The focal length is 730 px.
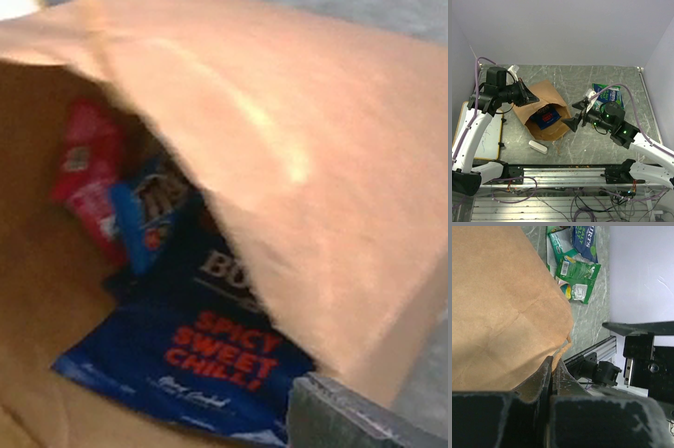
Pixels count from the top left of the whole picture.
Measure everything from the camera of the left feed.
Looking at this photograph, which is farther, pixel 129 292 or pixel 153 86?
pixel 129 292

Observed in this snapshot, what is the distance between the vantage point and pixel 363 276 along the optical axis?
24.1 cm

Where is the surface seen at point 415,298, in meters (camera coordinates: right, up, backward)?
(0.065, -0.026, -0.266)

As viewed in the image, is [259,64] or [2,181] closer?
[259,64]

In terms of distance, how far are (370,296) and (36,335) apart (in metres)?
0.230

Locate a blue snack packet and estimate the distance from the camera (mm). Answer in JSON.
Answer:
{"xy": [207, 348], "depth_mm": 420}

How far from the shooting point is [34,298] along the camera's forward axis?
0.420m

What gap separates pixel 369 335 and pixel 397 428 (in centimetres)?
12.4

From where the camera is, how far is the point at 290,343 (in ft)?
1.398

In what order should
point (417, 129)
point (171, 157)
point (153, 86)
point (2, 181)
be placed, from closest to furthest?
point (153, 86) → point (417, 129) → point (2, 181) → point (171, 157)

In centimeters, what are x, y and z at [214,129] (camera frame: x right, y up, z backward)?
(-0.4, 2.8, -22.7)

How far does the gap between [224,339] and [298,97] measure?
0.200 m

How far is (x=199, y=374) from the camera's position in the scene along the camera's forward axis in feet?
1.333

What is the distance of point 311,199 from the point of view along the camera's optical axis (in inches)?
9.23

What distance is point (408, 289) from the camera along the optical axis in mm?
257

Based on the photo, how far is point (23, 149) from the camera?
0.418 metres

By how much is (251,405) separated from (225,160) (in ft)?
0.675

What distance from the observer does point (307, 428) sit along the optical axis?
13.7cm
